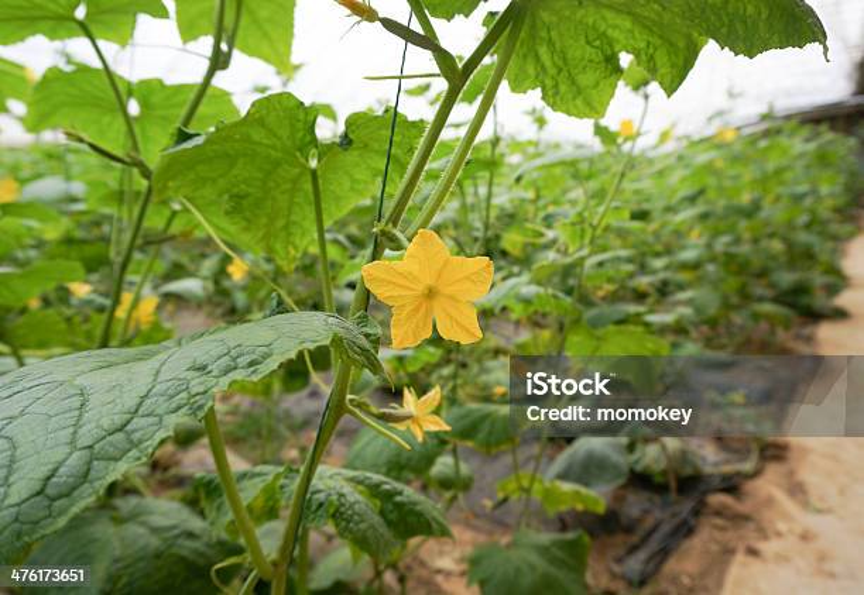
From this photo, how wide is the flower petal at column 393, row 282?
17 mm.
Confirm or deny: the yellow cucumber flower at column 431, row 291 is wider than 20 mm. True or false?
True.
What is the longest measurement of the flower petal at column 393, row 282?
24 mm.
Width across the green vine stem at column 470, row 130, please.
5 mm.
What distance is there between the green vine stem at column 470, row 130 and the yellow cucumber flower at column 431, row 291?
70 mm.
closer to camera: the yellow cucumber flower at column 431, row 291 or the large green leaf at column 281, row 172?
The yellow cucumber flower.
